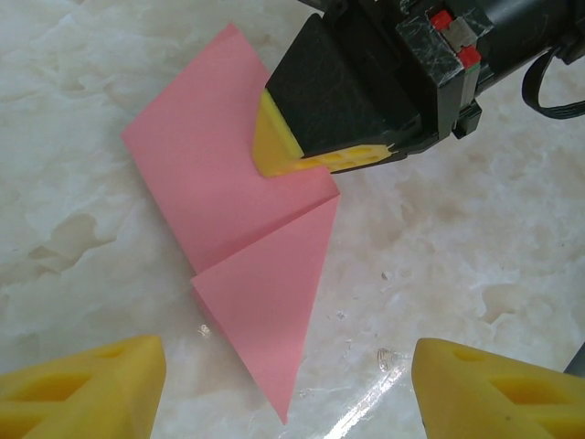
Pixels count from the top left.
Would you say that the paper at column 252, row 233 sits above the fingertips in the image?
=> yes
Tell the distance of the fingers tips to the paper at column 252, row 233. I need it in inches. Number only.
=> 3.6
